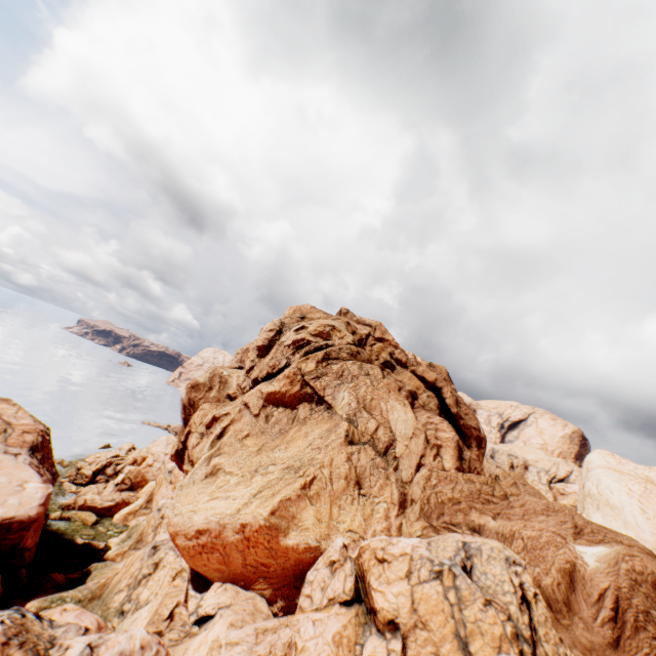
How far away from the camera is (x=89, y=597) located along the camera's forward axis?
25078 mm

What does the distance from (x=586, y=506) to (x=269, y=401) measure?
30.0 m

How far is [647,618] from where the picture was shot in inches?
648

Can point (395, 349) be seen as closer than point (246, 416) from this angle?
No

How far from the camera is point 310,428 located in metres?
28.7

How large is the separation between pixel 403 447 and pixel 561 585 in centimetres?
1357

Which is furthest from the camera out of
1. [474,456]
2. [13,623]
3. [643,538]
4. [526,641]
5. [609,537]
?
[474,456]

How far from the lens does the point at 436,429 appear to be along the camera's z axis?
33.8m

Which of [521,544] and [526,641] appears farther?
[521,544]

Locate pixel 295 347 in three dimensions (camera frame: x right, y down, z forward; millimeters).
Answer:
(-3261, 2019, 33125)

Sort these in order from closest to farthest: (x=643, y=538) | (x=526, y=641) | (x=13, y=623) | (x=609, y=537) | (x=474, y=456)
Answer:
(x=13, y=623) < (x=526, y=641) < (x=609, y=537) < (x=643, y=538) < (x=474, y=456)

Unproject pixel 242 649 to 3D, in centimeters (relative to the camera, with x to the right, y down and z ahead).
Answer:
(-430, 1613, 1647)

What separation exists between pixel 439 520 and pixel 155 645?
65.6ft

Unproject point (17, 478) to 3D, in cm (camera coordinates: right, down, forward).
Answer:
(-2477, 1200, 2620)

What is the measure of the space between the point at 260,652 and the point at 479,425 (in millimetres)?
36670

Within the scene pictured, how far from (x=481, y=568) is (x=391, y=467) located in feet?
32.7

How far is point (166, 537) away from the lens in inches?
1121

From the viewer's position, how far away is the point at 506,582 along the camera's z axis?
17922 millimetres

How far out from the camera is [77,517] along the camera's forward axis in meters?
43.6

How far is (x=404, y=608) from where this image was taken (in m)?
17.3

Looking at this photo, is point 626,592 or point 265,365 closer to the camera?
point 626,592

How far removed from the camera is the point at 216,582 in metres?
22.2

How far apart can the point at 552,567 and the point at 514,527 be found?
2837 mm
